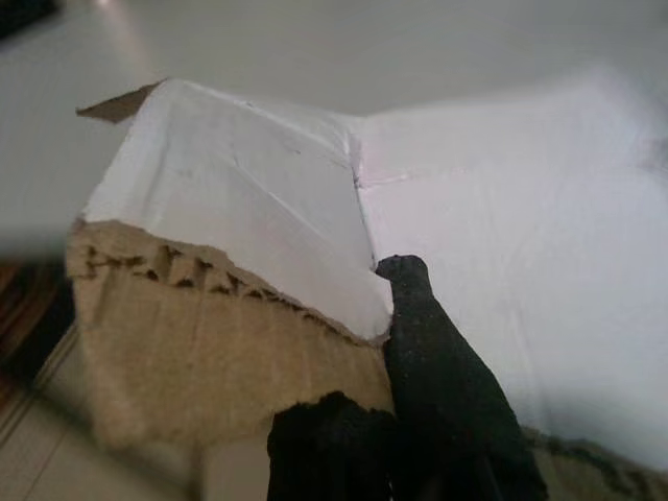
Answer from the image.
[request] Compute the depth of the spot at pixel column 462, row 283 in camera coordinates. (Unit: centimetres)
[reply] 10.5 cm.
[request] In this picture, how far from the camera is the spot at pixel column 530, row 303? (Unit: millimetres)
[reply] 99 mm.
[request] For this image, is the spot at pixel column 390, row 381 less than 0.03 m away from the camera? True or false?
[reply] False.
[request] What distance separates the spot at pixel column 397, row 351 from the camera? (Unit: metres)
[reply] 0.065 m.
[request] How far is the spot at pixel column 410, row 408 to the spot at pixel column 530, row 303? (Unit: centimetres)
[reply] 5.3 cm.
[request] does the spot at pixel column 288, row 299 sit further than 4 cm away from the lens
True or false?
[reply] True.
